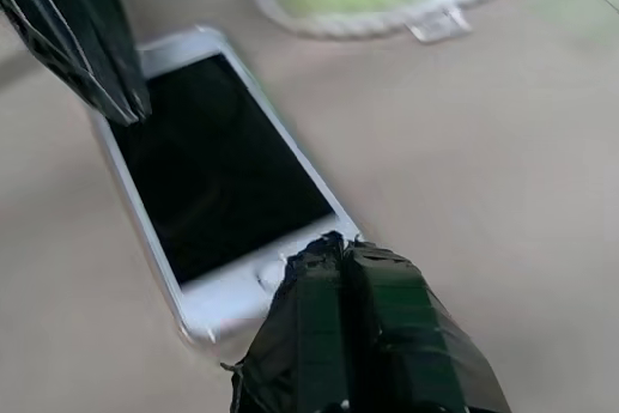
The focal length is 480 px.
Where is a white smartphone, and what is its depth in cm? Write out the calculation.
Location: (226, 198)
Opposite edges: (137, 229), (285, 127)
Span in pixels = √((285 − 137)² + (229 − 127)²) = 180 px
Physical span ≈ 6.1 cm
Distance = focal length × physical span ÷ span in pixels = 480 × 6.1 ÷ 180 = 16.3 cm
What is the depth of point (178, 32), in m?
0.19
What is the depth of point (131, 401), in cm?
12.5
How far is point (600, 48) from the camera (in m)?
0.18
